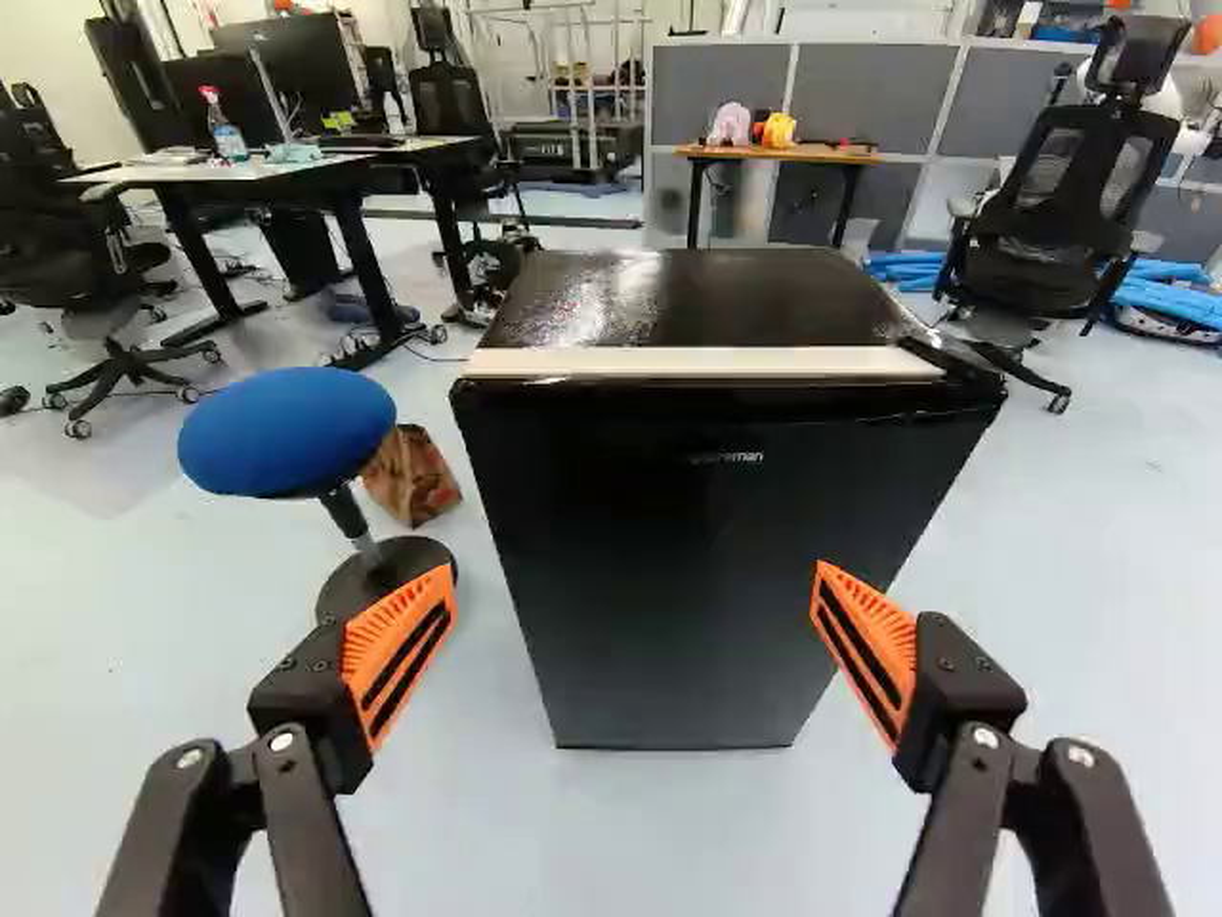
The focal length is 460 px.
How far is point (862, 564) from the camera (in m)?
0.514
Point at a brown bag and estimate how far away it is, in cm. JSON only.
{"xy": [413, 480], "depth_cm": 123.5}
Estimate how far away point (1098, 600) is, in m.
1.125
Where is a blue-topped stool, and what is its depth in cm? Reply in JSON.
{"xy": [285, 428], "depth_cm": 68.4}
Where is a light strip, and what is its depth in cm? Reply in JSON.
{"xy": [709, 360], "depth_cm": 41.6}
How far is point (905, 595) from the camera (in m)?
1.143
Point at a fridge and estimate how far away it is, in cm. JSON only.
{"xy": [690, 556], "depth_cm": 50.2}
